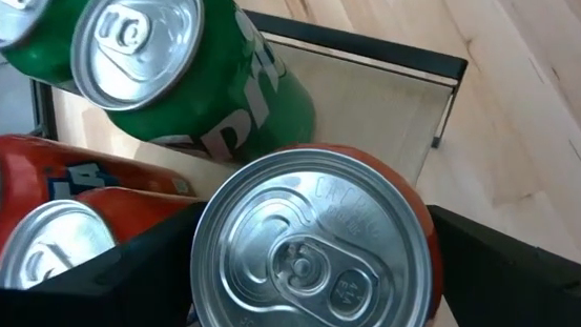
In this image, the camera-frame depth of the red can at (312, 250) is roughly 0.08 m.
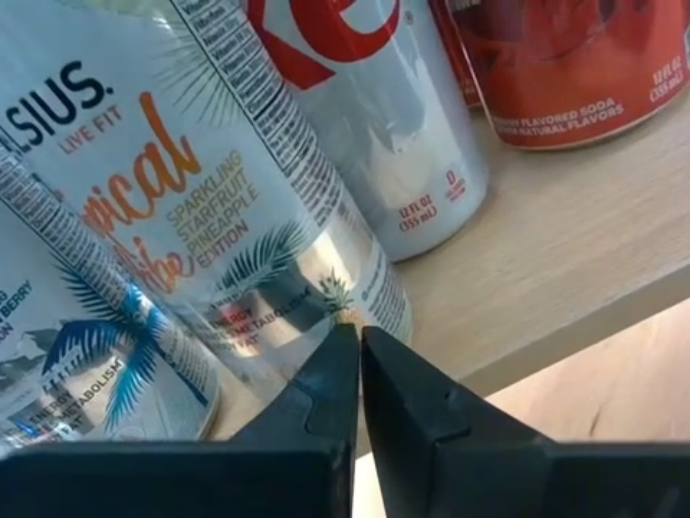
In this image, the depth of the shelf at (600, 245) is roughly 0.13 m.
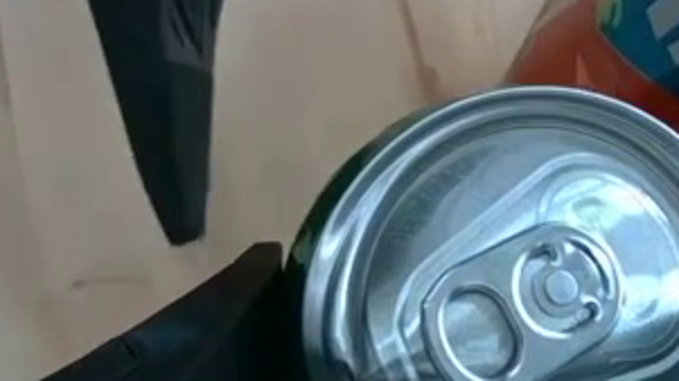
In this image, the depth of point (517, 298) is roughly 0.09 m.
